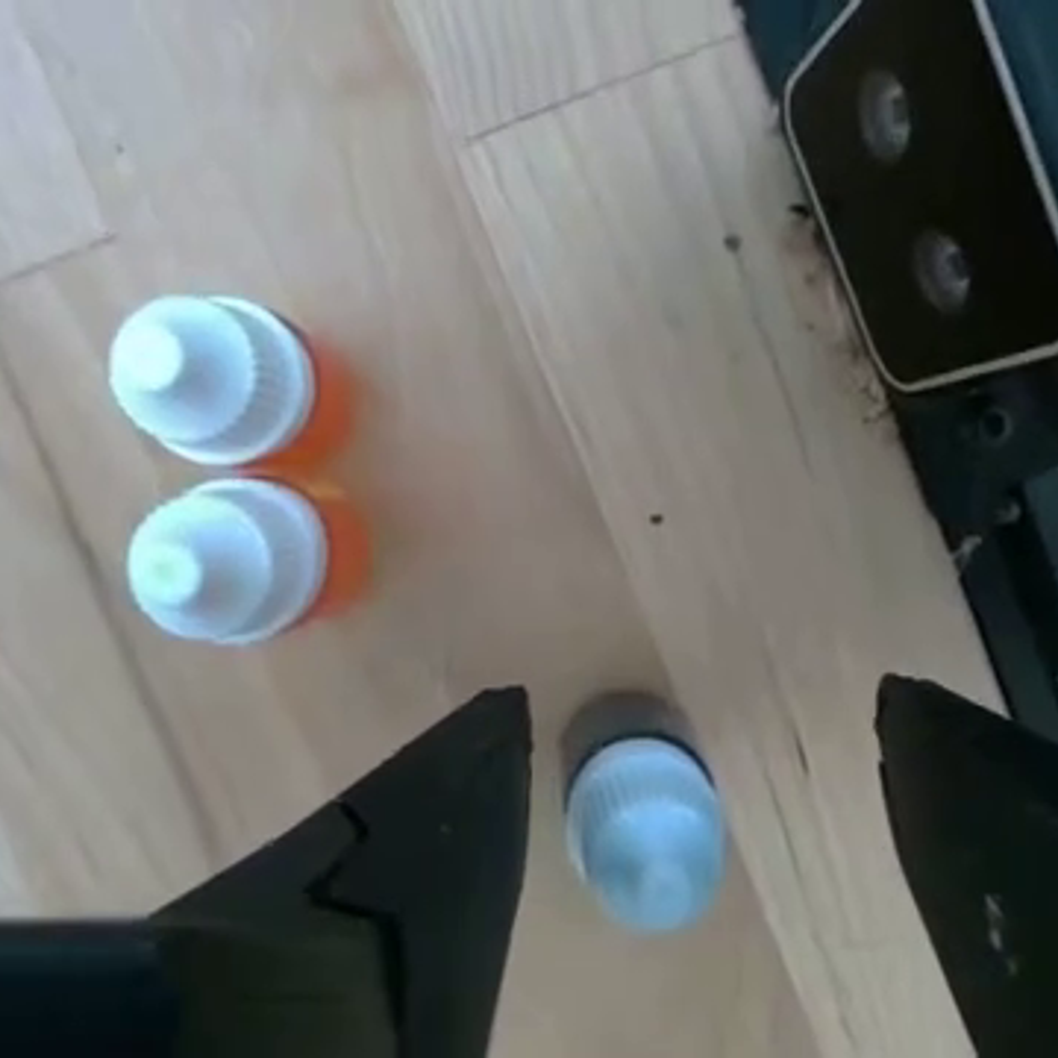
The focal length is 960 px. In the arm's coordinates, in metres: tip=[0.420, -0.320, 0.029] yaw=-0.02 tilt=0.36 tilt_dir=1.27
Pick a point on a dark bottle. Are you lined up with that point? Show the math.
Dark bottle: pixel (639, 824)
Going straight down, the gripper lands at: (662, 674)
Gap right in the picture ≈ -0.008 m
Gap up in the picture ≈ -0.009 m
Picture right, in the arm's axes = (cos(yaw), sin(yaw)) = (cos(-0.02), sin(-0.02)) = (1.000, -0.020)
Picture up, in the arm's axes = (-sin(yaw), cos(yaw)) = (0.020, 1.000)
Move = gap right * picture right + gap up * picture up = -0.008 * (1.000, -0.020) + (-0.009) * (0.020, 1.000) = (-0.008, -0.009) m
Goal = tip + move = (0.420, -0.320) + (-0.008, -0.009) = (0.412, -0.329) m
Distance to move = sqrt((-0.008)^2 + (-0.009)^2) = 0.012 m
Lined up (within 0.02 m)? 0.012 < 0.02, so yes
